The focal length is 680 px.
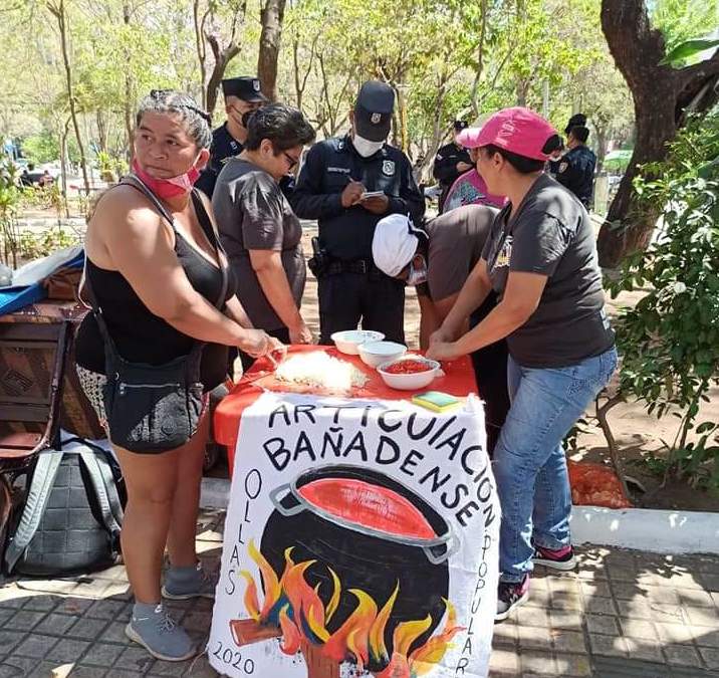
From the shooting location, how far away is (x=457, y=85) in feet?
64.4

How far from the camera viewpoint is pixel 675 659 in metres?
2.29

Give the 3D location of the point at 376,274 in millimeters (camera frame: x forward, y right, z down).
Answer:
(3521, 85, -331)

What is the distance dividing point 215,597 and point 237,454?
62cm

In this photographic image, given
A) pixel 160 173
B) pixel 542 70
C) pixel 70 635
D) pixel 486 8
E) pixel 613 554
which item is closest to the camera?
pixel 160 173

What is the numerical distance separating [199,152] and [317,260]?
1538 millimetres

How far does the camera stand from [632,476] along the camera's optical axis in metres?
3.55

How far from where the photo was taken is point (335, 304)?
3.56m

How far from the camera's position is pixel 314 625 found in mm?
2055

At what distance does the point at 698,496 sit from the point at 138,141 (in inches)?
116

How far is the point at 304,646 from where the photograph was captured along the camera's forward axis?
2064 millimetres

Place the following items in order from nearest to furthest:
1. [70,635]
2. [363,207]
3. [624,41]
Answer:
[70,635]
[363,207]
[624,41]

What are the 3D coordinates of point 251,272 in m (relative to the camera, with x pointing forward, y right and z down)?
(3.05, -0.48, -0.30)

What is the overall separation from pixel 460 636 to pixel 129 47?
68.7 ft

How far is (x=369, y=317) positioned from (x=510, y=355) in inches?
49.4

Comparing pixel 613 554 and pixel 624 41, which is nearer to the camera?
pixel 613 554

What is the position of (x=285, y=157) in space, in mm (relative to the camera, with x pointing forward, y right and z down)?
(2891, -312, -769)

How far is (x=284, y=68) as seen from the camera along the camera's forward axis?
2742cm

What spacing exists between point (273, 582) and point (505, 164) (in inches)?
59.0

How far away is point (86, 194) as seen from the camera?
52.7 feet

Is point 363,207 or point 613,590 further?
point 363,207

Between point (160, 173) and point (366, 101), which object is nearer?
point (160, 173)

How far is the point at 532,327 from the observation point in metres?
2.29
